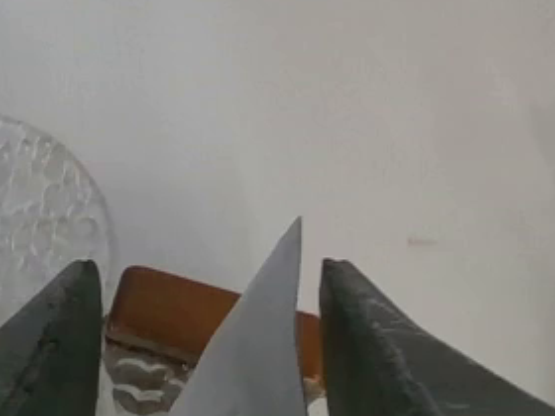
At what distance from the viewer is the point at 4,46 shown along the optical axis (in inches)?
12.97

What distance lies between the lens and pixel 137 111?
33.1cm

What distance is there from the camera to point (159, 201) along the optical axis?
0.316 meters

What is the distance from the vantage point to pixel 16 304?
0.937 ft

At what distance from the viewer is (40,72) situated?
0.329 m

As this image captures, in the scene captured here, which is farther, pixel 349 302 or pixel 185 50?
pixel 185 50

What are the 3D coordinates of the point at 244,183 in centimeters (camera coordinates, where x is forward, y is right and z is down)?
(32.7, -1.3, -1.0)

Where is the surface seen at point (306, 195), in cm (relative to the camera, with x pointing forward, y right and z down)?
(33.1, 1.0, -0.5)

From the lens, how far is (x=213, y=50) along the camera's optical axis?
350 millimetres

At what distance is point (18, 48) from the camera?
1.084 ft

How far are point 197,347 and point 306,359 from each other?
3.0cm

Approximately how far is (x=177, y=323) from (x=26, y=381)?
0.422 ft

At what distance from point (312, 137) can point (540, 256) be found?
101 millimetres

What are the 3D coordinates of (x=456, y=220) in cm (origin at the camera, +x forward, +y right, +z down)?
(34.1, 7.0, 0.5)

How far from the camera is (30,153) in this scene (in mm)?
311

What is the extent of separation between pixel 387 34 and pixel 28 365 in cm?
30.2

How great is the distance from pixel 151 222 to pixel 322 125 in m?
0.082

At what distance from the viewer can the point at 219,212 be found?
1.048 ft

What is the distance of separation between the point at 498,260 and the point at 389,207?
4.7cm
